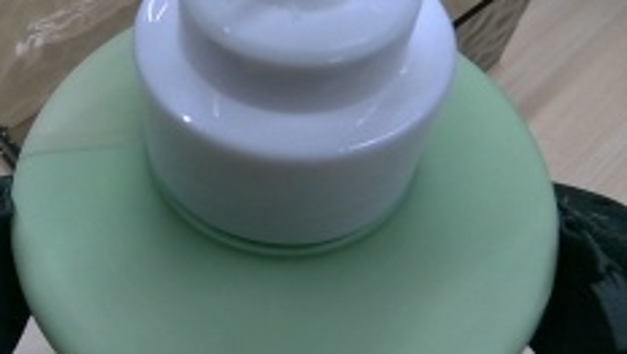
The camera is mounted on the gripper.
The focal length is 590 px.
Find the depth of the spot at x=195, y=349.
Approx. 6.9 cm
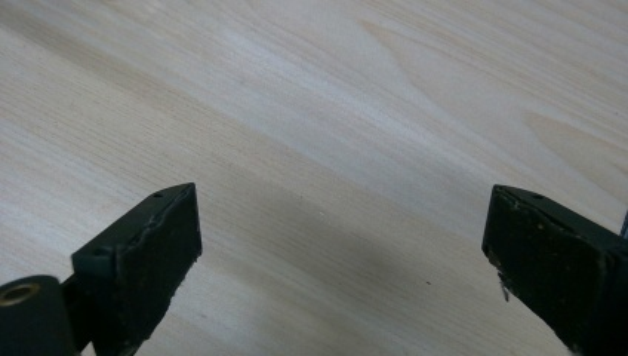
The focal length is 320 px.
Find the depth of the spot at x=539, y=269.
Approx. 7.2 cm
